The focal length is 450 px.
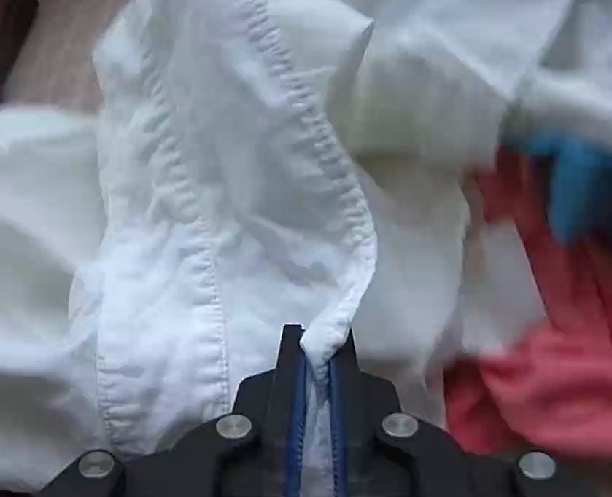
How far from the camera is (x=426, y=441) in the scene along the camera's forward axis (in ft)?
0.231

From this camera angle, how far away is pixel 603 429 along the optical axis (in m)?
0.145

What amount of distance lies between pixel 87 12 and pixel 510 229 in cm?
46.2

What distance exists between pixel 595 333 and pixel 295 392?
0.146 meters

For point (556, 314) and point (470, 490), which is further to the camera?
point (556, 314)

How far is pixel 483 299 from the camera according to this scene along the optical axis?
18.7 cm

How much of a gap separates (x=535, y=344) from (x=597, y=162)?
8.3cm

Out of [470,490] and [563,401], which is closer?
[470,490]

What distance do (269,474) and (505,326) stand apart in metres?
0.146

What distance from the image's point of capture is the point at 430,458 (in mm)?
66

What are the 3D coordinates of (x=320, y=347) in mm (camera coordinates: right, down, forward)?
(3, 23, 103)

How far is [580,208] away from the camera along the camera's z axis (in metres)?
0.137

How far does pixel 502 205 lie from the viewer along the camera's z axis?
0.192m

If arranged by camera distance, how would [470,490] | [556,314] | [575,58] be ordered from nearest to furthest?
[470,490] → [575,58] → [556,314]

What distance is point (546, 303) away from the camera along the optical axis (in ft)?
0.577

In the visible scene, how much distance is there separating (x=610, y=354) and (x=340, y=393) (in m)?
0.139

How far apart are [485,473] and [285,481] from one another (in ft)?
0.109

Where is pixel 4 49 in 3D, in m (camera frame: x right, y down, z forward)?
(-0.353, -0.225, 0.397)

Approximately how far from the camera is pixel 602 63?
0.128 m

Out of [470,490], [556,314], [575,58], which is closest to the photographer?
[470,490]

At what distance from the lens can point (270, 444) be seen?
0.075m

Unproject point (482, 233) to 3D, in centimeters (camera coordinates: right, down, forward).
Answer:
(8.0, -0.6, 19.4)
